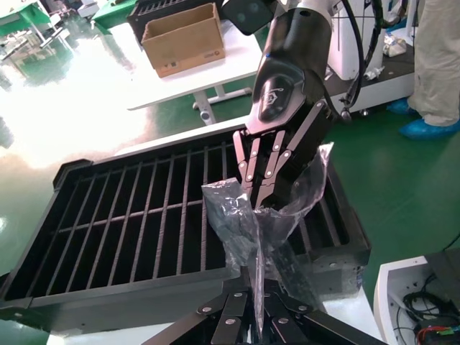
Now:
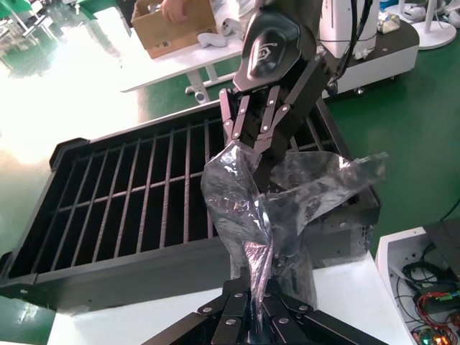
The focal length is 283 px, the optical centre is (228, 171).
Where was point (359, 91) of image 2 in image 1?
[365, 113]
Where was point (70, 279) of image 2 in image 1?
[63, 305]
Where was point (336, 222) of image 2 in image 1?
[326, 262]
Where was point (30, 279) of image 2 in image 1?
[25, 303]
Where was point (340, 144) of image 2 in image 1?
[335, 182]
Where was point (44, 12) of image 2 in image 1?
[62, 24]
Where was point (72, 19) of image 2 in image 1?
[88, 31]
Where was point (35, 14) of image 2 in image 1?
[53, 26]
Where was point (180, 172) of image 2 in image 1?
[178, 200]
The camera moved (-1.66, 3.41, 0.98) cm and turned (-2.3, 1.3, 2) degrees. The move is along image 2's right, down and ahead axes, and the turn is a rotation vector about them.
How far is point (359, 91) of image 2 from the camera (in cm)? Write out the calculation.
Match in image 1: (365, 113)
Lens distortion: small
With the camera's turn undone = (365, 113) rotated by (2.3, -1.3, -2) degrees = (356, 97)
Parallax in y = 97 - 91 = 6 px, too small to triangulate
Estimated depth ~ 171.9 cm
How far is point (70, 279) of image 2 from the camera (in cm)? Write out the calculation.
Match in image 1: (63, 305)
Lens distortion: small
With the camera's turn undone = (63, 305) rotated by (2.3, -1.3, -2) degrees = (62, 299)
Parallax in y = 299 - 279 = 20 px
Pixels from centre = 299 - 171 = 128 px
Depth = (focal length * move down - pixels from centre * move ahead) / parallax = (283 * 3.41 - 128 * 0.98) / 20 = (965.03 - 125.44) / 20 = 839.59 / 20 = 42.0 cm
